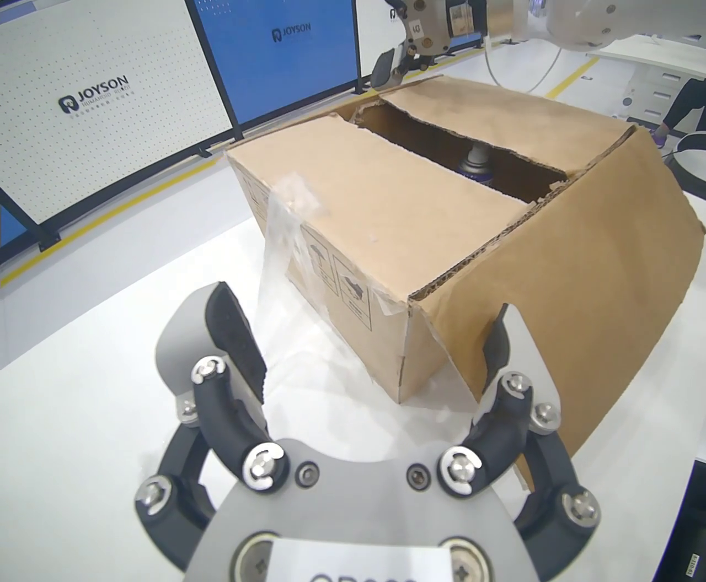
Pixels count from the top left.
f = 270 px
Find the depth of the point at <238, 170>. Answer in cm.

23.5 cm.

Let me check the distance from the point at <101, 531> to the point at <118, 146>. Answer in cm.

225.0 cm.

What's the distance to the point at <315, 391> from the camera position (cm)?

25.9 cm.

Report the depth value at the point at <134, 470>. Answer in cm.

22.4 cm.

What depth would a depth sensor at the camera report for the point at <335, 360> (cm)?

27.8 cm.

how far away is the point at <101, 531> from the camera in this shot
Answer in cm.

19.4 cm.

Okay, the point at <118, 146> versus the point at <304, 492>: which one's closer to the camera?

The point at <304, 492>.

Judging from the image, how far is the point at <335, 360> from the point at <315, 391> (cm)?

3.7 cm.

